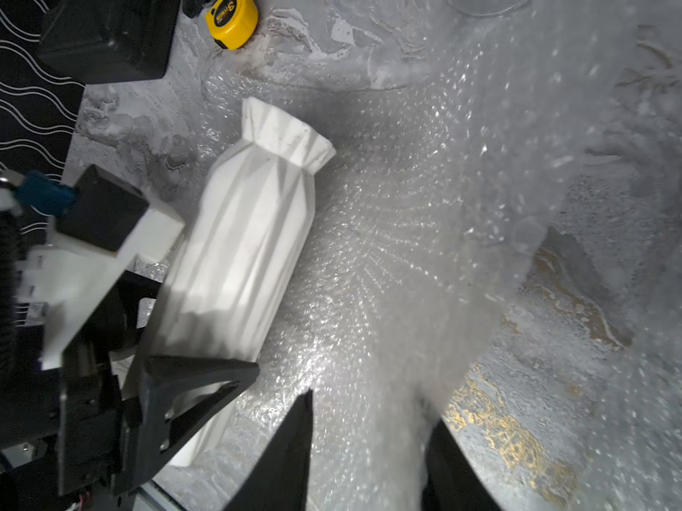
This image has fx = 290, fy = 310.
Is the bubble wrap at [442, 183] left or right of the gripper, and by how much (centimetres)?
5.9 cm right
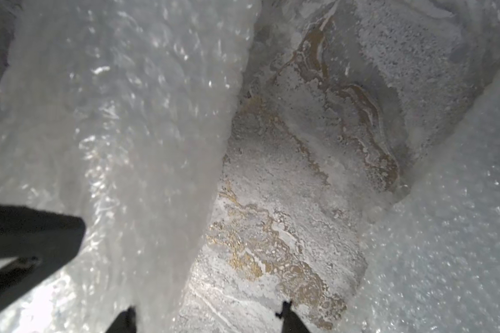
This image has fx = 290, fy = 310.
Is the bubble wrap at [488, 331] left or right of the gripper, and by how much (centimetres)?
21.4 cm right
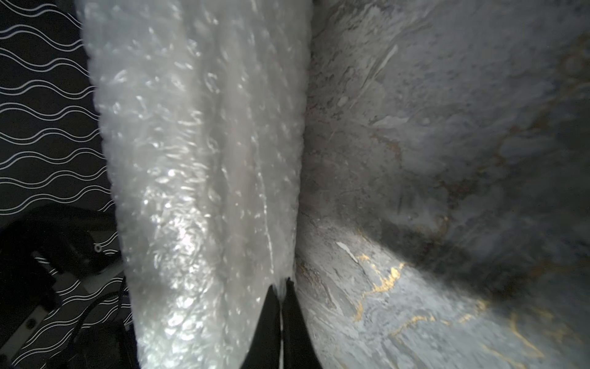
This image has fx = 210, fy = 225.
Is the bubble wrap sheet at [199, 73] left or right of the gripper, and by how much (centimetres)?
3.0 cm left
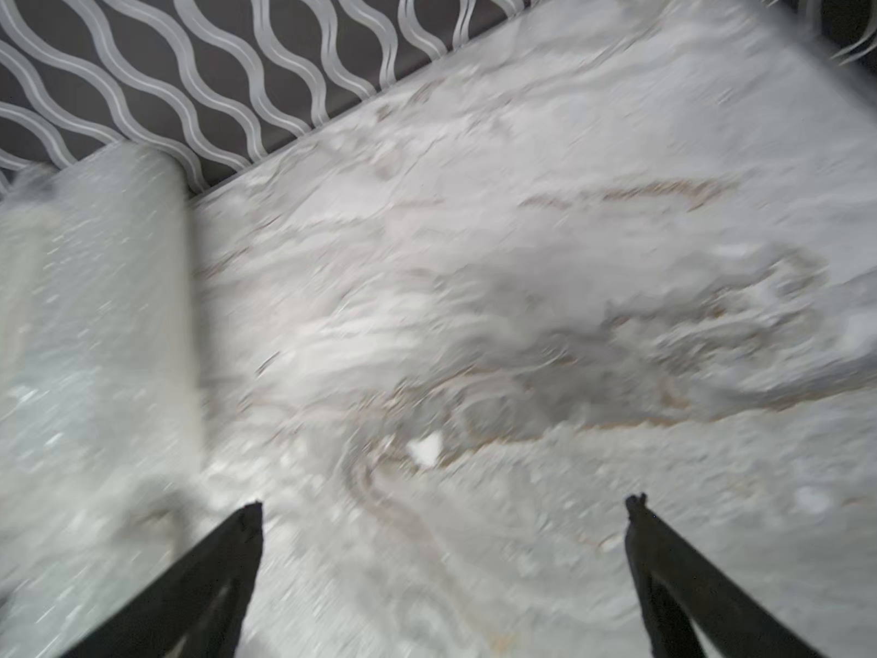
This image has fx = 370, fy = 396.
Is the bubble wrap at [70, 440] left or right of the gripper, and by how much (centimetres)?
21.1 cm left
